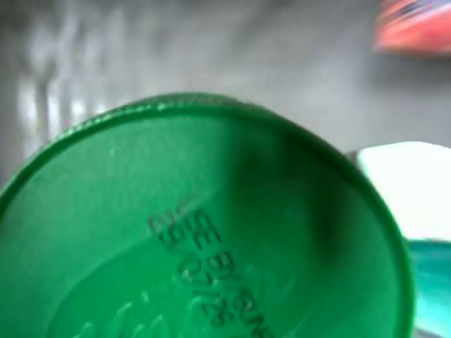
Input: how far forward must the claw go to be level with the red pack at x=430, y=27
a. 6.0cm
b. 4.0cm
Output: b. 4.0cm
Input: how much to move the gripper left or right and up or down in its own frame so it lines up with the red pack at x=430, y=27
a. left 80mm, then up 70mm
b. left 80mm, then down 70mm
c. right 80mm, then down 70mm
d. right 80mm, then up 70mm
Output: d. right 80mm, then up 70mm
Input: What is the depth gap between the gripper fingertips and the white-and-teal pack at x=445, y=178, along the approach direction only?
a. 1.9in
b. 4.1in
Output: a. 1.9in
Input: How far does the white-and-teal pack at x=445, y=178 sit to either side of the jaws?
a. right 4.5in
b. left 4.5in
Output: a. right 4.5in
